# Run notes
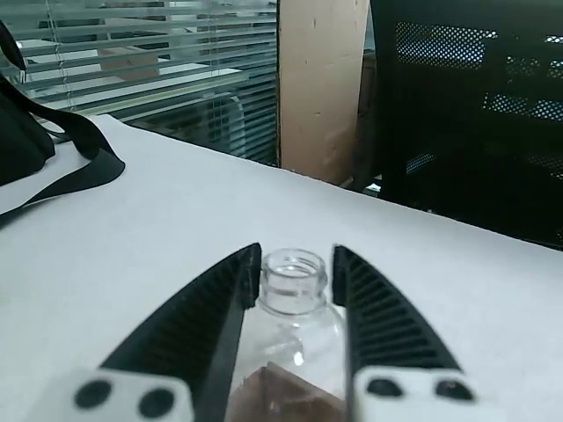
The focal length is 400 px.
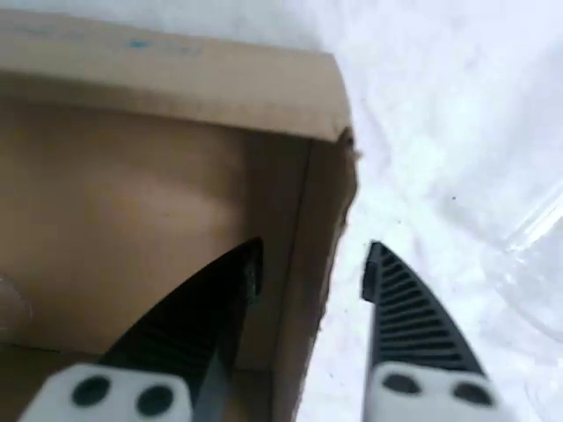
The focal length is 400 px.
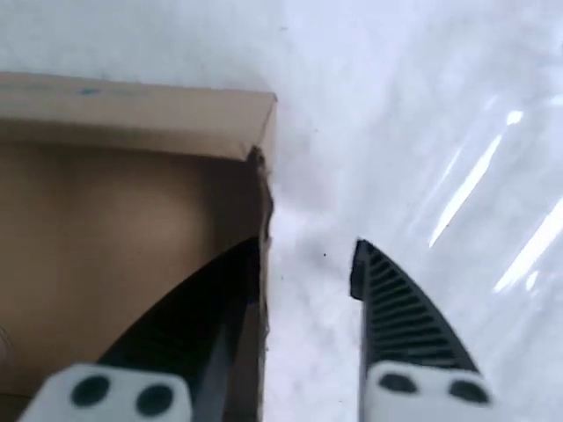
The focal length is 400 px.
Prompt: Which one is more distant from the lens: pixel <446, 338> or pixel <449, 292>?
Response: pixel <449, 292>

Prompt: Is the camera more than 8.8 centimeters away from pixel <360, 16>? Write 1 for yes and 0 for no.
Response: 1

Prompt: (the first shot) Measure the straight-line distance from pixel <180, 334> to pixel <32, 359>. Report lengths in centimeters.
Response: 19.9 centimeters

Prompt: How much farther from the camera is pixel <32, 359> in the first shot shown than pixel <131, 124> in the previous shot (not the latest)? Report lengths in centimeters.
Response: 11.1 centimeters

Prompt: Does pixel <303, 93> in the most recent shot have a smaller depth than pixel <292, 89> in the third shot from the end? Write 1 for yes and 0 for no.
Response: 1

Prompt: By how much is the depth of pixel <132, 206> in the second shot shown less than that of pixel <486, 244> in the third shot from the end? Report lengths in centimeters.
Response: 22.3 centimeters

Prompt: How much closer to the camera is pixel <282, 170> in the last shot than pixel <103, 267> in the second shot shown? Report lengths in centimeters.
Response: 2.1 centimeters

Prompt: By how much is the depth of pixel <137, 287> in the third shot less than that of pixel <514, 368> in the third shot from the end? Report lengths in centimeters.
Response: 8.5 centimeters

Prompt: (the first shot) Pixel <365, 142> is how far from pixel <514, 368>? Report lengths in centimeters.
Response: 126.0 centimeters

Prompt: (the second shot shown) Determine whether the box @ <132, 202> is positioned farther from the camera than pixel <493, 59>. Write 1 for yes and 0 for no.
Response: 1

